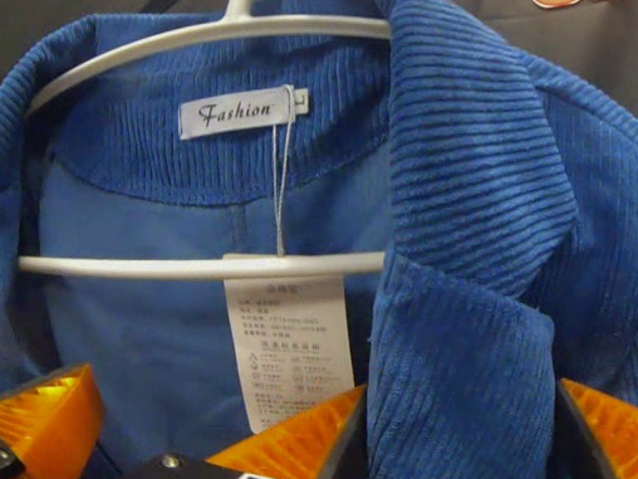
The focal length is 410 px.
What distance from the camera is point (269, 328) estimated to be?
0.524 ft

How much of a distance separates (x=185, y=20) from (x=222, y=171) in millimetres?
81

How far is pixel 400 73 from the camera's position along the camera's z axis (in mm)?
105

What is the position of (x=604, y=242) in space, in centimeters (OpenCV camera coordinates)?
(9.9, 0.3, 11.6)

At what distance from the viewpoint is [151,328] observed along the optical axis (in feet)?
0.577

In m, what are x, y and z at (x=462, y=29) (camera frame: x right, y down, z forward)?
(0.040, -0.074, 0.103)

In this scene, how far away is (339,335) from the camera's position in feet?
0.505

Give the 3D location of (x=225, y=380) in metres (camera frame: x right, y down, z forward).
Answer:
(-0.049, 0.073, 0.177)

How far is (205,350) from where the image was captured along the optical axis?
176mm

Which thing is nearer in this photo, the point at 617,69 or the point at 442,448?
the point at 442,448

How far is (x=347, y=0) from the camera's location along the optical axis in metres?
0.124

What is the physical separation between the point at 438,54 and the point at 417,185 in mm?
45

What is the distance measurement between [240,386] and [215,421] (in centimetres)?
3.2

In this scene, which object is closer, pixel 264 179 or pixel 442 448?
pixel 442 448

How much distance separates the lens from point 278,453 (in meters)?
0.101

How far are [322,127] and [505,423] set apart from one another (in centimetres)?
13.3

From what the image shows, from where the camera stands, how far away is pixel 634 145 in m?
0.107

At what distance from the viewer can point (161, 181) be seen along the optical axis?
166 mm

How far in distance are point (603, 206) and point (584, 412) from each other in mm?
83

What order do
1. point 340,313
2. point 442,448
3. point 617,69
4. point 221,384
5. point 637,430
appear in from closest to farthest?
point 637,430 → point 442,448 → point 340,313 → point 221,384 → point 617,69

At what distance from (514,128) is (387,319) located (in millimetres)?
75

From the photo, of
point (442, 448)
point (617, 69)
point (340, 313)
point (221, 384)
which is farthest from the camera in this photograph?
point (617, 69)

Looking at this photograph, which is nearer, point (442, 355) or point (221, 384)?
point (442, 355)
